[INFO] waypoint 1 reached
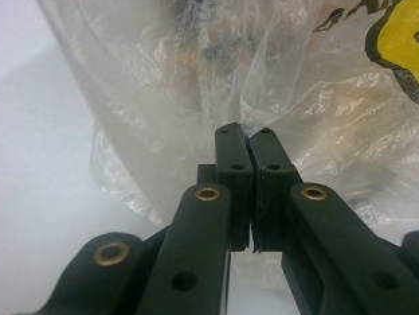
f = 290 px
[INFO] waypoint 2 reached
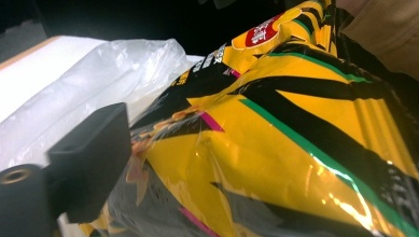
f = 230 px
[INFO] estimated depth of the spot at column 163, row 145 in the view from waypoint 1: 6.8 inches
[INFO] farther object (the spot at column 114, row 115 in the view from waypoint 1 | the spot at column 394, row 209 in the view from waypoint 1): the spot at column 114, row 115 in the view from waypoint 1
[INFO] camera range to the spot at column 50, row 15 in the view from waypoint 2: 47.4 inches
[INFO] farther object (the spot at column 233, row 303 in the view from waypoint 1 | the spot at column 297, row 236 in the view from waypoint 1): the spot at column 233, row 303 in the view from waypoint 1
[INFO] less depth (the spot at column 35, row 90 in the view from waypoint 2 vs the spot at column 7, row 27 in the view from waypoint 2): the spot at column 35, row 90 in the view from waypoint 2
